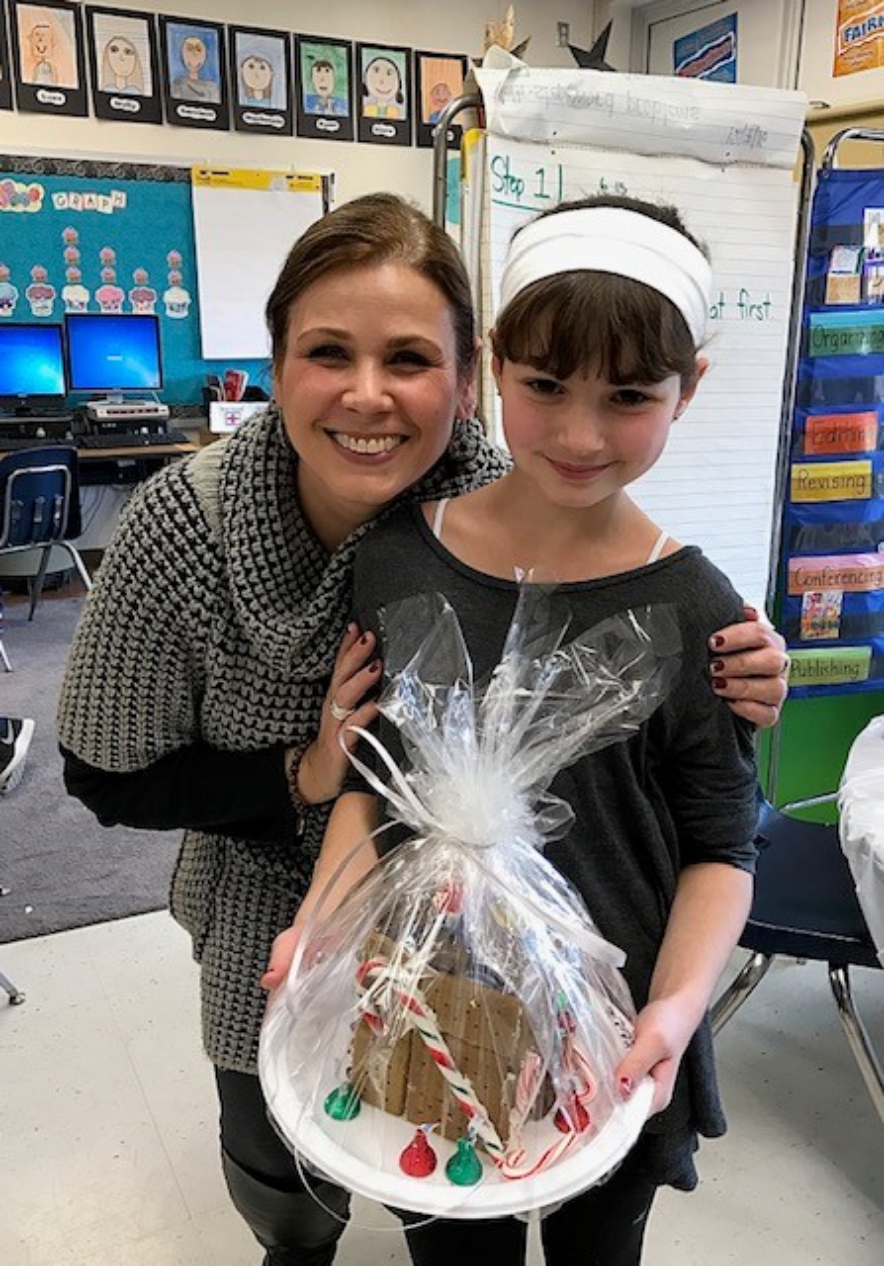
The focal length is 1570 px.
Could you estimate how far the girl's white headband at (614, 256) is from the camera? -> 1123 mm
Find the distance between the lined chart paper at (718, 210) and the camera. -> 2171 mm
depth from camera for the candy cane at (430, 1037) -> 1095 mm
